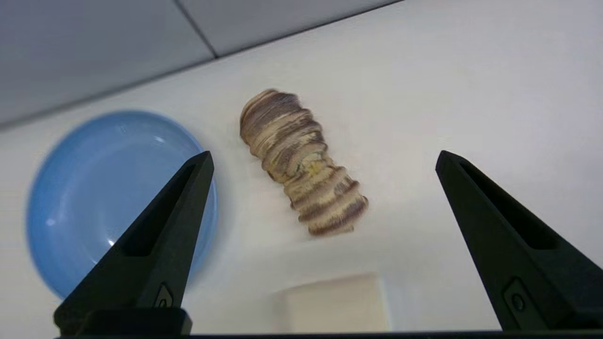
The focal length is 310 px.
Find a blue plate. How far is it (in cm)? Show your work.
Pixel: (114, 161)
Opposite edges: (31, 253), (160, 116)
Size in pixels = sqrt((160 - 31)**2 + (253 - 116)**2) = 188 px
Physical size ~ 18.7 cm
Depth = focal length * physical size / size in pixels = 310 * 18.7 / 188 = 30.8 cm
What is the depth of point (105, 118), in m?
0.32
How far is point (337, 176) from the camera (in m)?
0.27
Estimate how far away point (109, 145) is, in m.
0.34
